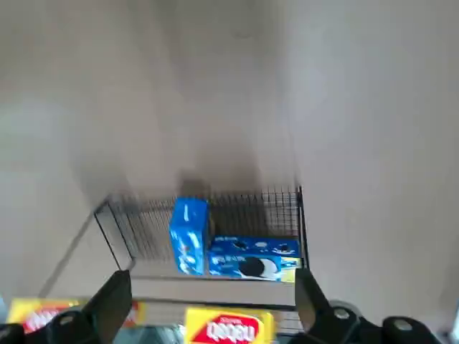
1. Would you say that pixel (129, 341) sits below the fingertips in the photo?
yes
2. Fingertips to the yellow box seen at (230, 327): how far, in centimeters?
about 17.3 cm
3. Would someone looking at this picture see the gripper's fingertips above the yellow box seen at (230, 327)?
yes
